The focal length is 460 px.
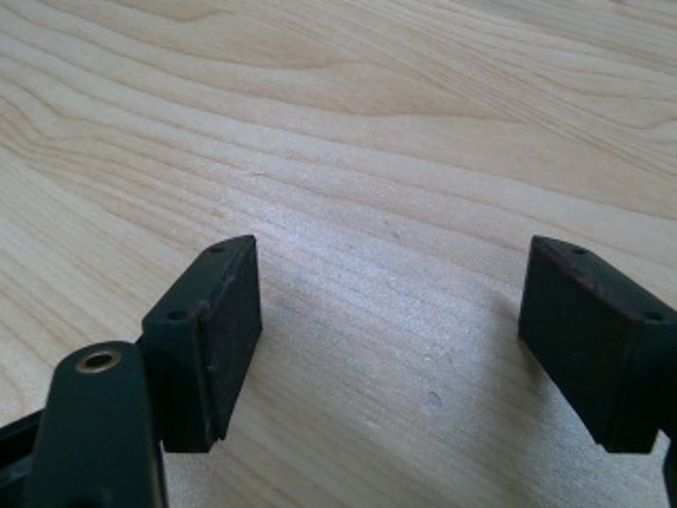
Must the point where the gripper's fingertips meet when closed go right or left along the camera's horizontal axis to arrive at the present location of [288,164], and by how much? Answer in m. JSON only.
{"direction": "left", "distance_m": 0.028}

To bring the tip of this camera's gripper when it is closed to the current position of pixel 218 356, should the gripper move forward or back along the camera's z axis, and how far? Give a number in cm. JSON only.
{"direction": "back", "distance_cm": 4.1}

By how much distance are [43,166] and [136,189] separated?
3.1 cm

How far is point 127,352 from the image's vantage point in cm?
6.3

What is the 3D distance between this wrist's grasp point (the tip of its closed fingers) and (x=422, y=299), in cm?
1.1

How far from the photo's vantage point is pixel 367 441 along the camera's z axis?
0.333 ft

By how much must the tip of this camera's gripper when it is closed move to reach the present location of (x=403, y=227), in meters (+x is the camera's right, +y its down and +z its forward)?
(0.005, -0.014, 0.015)

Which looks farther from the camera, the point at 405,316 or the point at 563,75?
the point at 563,75

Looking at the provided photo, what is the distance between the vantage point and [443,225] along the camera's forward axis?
12.7cm

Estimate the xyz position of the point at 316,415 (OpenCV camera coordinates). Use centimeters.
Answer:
(-0.5, 3.7, 10.4)

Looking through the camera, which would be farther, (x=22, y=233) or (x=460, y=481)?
(x=22, y=233)

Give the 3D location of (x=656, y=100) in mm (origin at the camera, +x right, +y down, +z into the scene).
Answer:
(104, -50, 146)

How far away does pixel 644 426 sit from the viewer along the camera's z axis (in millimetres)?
67

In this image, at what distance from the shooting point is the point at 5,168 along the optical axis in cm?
14.0

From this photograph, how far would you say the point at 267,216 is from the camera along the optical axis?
12.9 cm

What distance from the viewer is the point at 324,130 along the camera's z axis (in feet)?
0.471

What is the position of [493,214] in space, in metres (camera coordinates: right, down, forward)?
(0.044, -0.011, 0.128)

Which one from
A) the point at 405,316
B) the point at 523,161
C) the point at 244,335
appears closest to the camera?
the point at 244,335

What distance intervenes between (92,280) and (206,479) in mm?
60

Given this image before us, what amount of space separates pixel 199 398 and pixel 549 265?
6.4cm

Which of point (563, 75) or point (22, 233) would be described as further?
point (563, 75)

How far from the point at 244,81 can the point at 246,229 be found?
0.058 m

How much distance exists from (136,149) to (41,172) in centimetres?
2.8

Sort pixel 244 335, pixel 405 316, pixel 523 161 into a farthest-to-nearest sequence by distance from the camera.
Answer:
pixel 523 161 > pixel 405 316 > pixel 244 335

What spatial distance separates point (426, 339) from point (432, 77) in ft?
0.298

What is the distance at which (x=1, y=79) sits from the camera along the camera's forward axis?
0.519ft

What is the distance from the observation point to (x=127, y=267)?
0.406 ft
